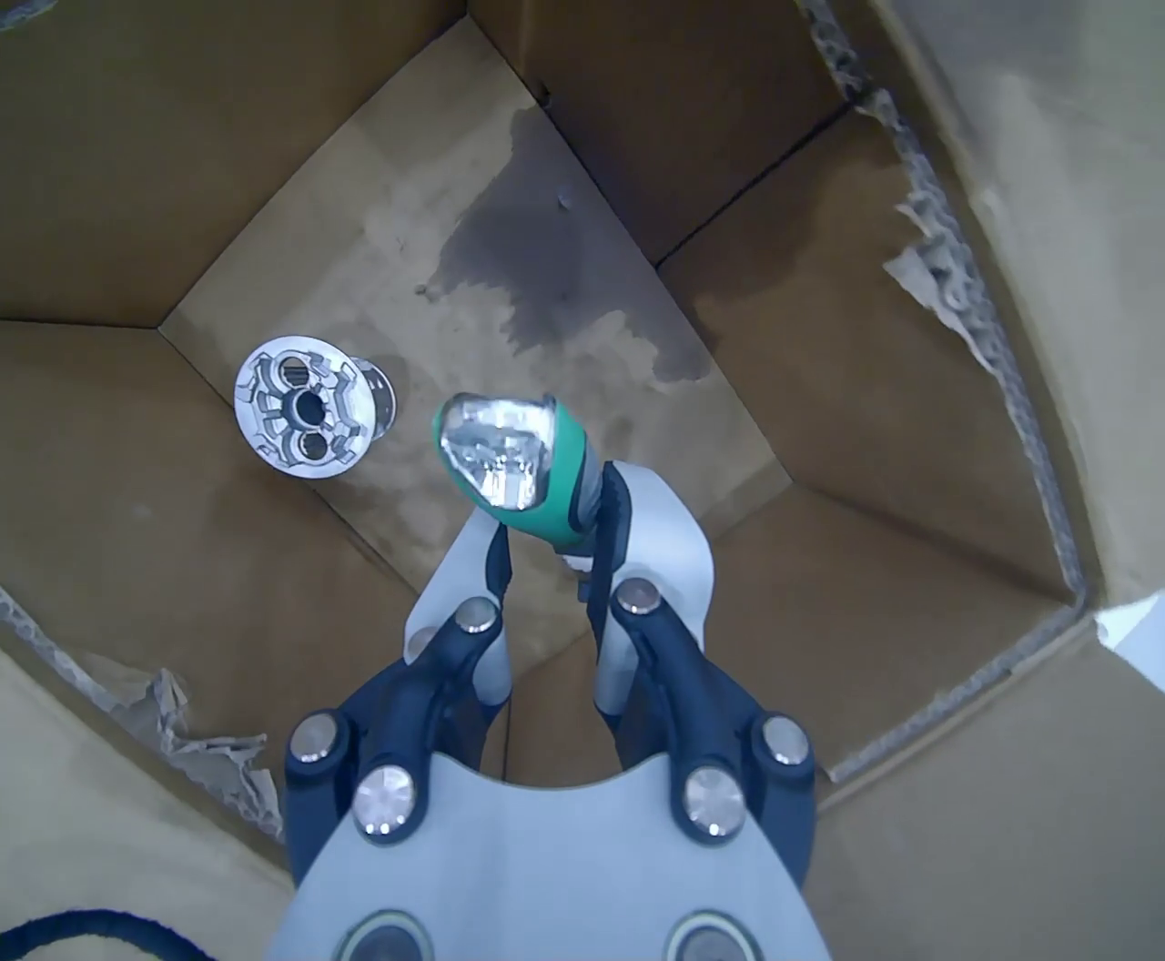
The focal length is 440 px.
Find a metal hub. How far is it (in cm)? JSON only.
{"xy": [309, 405], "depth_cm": 18.4}
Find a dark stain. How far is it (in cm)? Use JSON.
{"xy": [520, 238], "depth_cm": 21.7}
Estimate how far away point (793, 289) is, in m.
0.14
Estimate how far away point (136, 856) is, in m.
0.11
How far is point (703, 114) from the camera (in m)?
0.12
